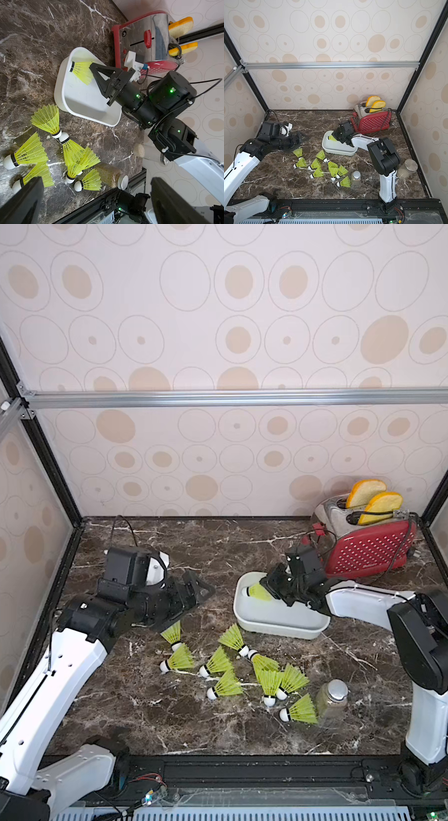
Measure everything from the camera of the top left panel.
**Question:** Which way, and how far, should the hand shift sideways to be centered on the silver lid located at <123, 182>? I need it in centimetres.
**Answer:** right: 8.3

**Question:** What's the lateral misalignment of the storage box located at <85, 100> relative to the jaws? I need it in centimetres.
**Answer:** left: 3.4

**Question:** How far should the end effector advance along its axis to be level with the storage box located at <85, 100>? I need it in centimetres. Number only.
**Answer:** 31.6

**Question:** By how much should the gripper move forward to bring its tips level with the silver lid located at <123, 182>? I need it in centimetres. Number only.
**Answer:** 18.6

